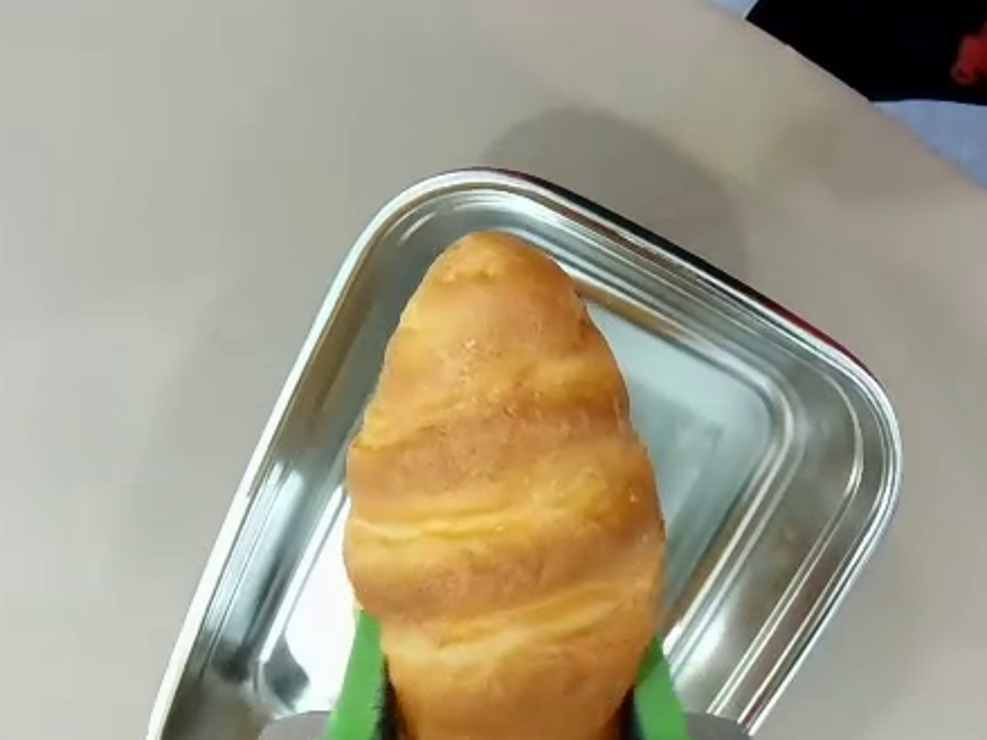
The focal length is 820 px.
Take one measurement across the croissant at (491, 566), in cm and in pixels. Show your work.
True size ≈ 5.0 cm
Opposite edges: (344, 559), (661, 576)
Size in the image = √((661 - 344)² + (576 - 559)²) = 317 px
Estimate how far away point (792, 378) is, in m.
0.195
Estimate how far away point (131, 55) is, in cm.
20.8
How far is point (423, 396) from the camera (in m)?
0.123
